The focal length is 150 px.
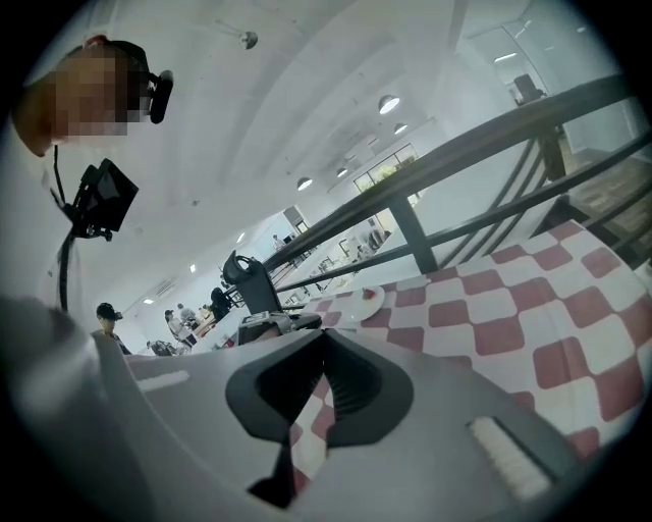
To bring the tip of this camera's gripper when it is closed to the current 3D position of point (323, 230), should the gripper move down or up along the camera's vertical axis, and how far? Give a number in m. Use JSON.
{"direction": "up", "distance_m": 0.163}

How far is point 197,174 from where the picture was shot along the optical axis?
2733 millimetres

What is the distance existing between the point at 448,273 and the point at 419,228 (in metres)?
0.162

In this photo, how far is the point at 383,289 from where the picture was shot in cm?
49.9

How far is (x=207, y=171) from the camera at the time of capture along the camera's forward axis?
2.888 m

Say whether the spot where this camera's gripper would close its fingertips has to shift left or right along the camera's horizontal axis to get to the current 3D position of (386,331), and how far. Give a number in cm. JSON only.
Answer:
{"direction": "right", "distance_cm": 15.6}

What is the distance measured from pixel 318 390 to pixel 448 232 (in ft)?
1.862

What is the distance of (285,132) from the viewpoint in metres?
3.348

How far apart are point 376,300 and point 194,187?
465.7 cm

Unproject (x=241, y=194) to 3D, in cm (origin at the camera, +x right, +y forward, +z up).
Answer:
(-258.2, 419.9, 195.9)

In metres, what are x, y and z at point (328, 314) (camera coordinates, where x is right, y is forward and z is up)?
(0.009, 0.578, -0.219)

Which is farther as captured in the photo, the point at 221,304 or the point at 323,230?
the point at 221,304

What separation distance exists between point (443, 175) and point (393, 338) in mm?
440

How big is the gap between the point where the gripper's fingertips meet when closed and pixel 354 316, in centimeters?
40.3

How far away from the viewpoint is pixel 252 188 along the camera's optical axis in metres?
4.379

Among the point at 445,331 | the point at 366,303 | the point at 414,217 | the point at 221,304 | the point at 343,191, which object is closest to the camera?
the point at 445,331

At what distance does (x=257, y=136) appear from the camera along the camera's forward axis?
9.729 feet

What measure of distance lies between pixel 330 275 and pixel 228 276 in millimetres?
707

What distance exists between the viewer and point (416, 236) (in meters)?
0.453

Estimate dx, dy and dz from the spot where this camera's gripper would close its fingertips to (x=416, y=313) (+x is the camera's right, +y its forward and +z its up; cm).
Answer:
(22.6, 22.8, -8.2)

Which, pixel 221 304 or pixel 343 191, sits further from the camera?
pixel 343 191

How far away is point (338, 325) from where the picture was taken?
0.481m

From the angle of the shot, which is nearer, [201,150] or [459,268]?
[459,268]

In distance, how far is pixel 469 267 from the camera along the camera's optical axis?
0.319 meters

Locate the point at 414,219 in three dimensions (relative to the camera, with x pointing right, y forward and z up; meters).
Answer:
(0.270, 0.430, 0.118)

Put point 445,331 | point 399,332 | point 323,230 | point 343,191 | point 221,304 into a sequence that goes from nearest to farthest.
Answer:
1. point 445,331
2. point 399,332
3. point 323,230
4. point 221,304
5. point 343,191

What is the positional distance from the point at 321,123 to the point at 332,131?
0.625m
